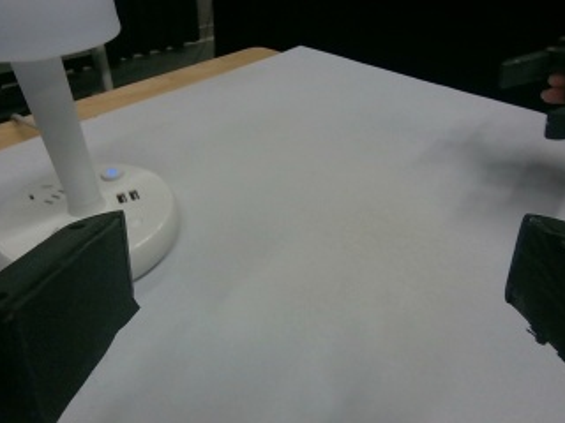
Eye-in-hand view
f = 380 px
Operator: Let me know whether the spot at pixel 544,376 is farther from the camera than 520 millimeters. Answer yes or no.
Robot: no
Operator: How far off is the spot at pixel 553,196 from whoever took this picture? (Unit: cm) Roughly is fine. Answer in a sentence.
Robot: The camera is separated from the spot at pixel 553,196 by 36 centimeters.
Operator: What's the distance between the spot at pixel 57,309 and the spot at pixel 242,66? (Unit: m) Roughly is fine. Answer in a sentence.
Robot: From the spot at pixel 57,309 to the spot at pixel 242,66 it is 0.56 meters.
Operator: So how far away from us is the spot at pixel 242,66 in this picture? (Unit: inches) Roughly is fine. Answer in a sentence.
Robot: The spot at pixel 242,66 sits 22 inches from the camera.
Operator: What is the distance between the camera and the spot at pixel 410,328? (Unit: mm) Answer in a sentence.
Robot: The distance from the camera to the spot at pixel 410,328 is 238 millimeters.
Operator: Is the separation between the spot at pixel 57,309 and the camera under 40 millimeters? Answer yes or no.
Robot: no
